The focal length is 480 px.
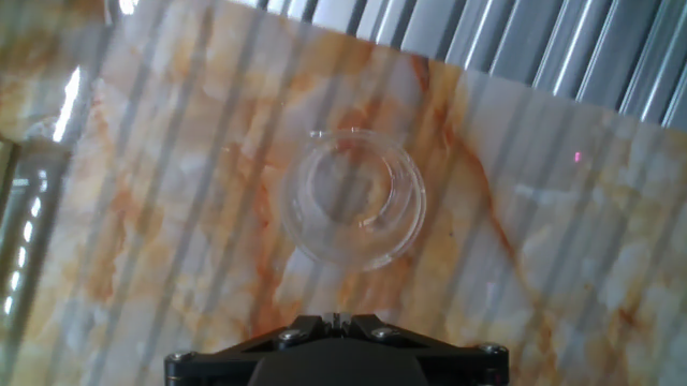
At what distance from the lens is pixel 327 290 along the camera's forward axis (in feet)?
1.441

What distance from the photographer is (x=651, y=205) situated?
426mm

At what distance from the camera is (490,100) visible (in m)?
0.421

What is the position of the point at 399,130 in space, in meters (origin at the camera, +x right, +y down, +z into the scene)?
(0.047, -0.051, 0.424)

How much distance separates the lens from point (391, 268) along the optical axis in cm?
43.6

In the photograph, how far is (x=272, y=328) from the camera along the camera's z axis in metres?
0.443

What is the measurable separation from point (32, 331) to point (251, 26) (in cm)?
34.2

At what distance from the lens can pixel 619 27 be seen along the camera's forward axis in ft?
1.362

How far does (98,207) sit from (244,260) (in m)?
0.138

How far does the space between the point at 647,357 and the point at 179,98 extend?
478 mm

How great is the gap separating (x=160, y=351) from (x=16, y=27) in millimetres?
313

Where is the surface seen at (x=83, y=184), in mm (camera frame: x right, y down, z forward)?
(-234, -3, 433)

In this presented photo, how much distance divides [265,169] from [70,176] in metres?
0.173

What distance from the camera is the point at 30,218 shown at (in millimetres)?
436

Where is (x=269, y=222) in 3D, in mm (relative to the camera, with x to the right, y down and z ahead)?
(-69, 30, 434)

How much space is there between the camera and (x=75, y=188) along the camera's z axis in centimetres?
43.3

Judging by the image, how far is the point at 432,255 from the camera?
0.434m

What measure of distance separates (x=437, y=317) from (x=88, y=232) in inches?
12.71
